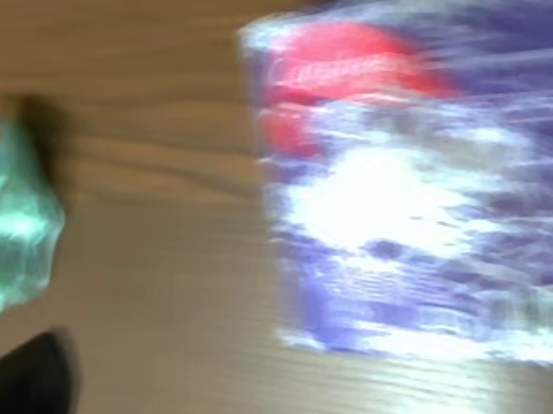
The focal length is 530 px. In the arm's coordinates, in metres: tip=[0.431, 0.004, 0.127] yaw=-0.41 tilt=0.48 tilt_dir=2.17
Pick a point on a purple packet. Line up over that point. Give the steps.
Purple packet: pixel (479, 94)
Going straight down, the gripper lands at: (403, 248)
Offset right in the picture ≈ 0.019 m
Offset up in the picture ≈ 0.047 m
Picture right, in the arm's axes = (cos(yaw), sin(yaw)) = (cos(-0.41), sin(-0.41)) = (0.917, -0.399)
Picture up, in the arm's axes = (-sin(yaw), cos(yaw)) = (0.399, 0.917)
Move = offset right × picture right + offset up × picture up = 0.019 × (0.917, -0.399) + 0.047 × (0.399, 0.917) = (0.036, 0.036) m
Goal = tip + move = (0.431, 0.004) + (0.036, 0.036) = (0.467, 0.040) m
Length of the move = √(0.036² + 0.036²) = 0.051 m
Lined up to begin with (within 0.02 m)? 0.051 ≥ 0.02, so no
